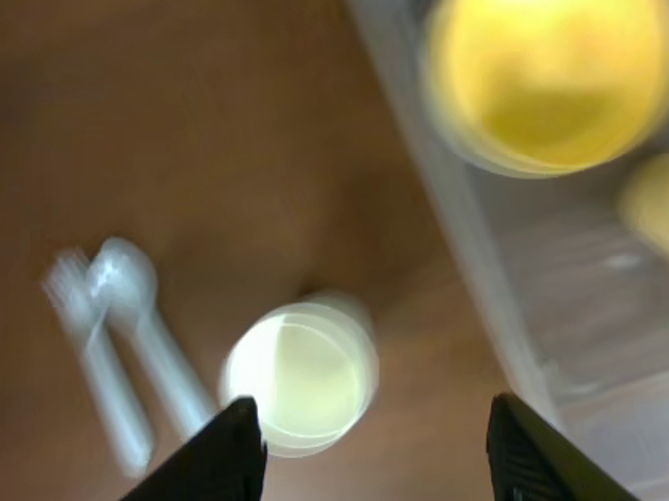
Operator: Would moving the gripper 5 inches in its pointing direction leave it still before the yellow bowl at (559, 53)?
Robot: yes
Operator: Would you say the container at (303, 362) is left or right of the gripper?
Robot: left
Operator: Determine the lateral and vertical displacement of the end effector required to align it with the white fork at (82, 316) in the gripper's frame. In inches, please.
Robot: left by 8.5 inches; down by 5.6 inches
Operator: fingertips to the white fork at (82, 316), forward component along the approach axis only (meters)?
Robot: roughly 0.240 meters
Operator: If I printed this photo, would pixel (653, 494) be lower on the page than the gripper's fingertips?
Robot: yes
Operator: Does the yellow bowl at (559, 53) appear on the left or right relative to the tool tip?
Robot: right
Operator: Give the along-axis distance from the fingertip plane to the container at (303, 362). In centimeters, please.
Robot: roughly 16.1 centimeters
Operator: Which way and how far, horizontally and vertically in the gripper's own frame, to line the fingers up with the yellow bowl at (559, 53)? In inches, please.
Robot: right by 4.1 inches; up by 1.4 inches
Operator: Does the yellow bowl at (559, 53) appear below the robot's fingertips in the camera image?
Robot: no
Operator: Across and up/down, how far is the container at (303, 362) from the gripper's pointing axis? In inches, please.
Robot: left by 1.7 inches; down by 4.7 inches
